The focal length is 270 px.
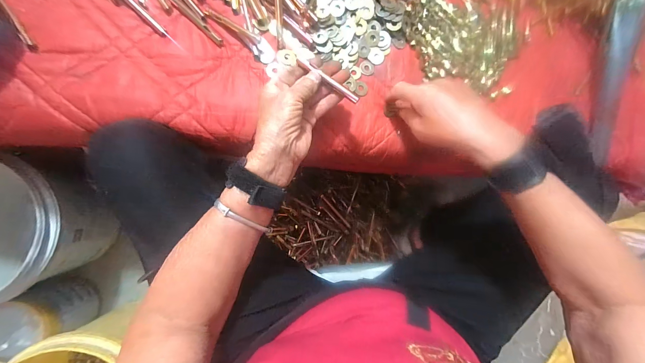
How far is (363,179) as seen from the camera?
699 mm

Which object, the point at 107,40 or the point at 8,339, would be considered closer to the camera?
the point at 107,40

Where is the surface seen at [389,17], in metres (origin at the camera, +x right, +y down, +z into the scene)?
(0.096, -0.236, 0.391)

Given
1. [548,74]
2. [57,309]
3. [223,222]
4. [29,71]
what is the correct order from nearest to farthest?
1. [223,222]
2. [29,71]
3. [548,74]
4. [57,309]

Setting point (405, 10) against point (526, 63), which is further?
point (526, 63)

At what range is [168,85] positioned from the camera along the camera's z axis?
348mm

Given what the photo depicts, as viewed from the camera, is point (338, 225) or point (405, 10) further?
point (338, 225)

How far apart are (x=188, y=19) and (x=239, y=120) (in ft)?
0.50

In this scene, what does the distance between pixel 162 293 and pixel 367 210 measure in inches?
20.48

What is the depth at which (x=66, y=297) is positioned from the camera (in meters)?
0.61

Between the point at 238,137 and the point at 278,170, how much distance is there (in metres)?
0.11

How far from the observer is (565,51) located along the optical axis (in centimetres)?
45.3

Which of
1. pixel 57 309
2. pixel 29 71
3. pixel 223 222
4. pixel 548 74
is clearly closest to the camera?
pixel 223 222

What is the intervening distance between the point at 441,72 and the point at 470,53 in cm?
6.5

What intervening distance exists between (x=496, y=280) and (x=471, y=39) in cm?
51.6

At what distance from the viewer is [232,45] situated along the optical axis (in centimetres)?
37.1

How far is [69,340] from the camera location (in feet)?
1.60

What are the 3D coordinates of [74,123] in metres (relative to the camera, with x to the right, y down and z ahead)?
(-0.300, -0.070, 0.328)

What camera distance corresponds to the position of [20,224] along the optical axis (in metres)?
0.66

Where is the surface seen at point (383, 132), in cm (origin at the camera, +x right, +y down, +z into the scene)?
(8.7, -7.1, 38.7)

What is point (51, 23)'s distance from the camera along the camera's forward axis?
33.3 cm

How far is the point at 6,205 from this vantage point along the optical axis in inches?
25.50

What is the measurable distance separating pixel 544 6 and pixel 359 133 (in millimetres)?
395
